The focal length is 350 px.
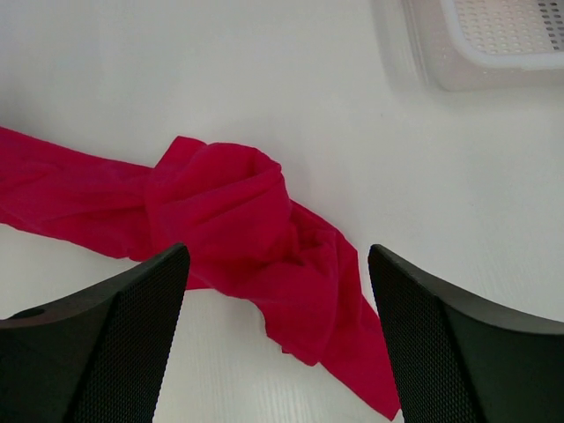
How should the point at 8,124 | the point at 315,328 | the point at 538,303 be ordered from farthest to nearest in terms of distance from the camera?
the point at 8,124 → the point at 538,303 → the point at 315,328

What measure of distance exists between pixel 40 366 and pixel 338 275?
0.983 feet

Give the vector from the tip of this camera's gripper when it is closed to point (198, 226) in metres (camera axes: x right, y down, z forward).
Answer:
(-0.075, -0.004, 0.166)

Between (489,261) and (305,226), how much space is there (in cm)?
20.4

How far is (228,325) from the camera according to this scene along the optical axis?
1.171 ft

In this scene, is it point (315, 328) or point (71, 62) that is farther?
point (71, 62)

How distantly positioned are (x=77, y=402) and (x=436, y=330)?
8.4cm

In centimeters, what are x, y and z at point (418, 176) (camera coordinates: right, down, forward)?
(15.3, -3.9, 39.2)

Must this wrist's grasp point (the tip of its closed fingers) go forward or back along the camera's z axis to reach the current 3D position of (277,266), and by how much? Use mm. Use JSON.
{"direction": "forward", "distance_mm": 173}

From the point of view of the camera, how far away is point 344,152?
0.399 metres

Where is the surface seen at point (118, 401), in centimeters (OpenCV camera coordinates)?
(-4.2, 4.9, 8.8)

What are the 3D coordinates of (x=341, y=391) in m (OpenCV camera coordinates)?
(0.058, 0.180, 0.341)

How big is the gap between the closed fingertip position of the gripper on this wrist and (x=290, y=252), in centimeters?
18.6

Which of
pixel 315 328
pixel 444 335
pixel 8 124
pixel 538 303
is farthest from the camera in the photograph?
pixel 8 124

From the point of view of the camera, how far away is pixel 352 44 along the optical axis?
17.07 inches

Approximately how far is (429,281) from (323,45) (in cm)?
40.4

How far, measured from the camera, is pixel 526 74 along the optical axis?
36.8cm

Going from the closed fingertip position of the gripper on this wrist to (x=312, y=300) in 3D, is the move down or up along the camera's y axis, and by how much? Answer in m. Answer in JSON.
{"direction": "down", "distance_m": 0.062}

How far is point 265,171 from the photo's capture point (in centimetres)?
32.0

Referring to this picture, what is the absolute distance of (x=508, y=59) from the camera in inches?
12.27

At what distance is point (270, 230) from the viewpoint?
318 millimetres

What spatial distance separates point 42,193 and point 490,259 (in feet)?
1.568

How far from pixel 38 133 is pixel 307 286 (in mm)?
368

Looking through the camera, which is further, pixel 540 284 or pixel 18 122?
pixel 18 122

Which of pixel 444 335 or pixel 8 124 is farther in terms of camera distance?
pixel 8 124

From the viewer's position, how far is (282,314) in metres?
0.318

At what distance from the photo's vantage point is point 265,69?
426 millimetres
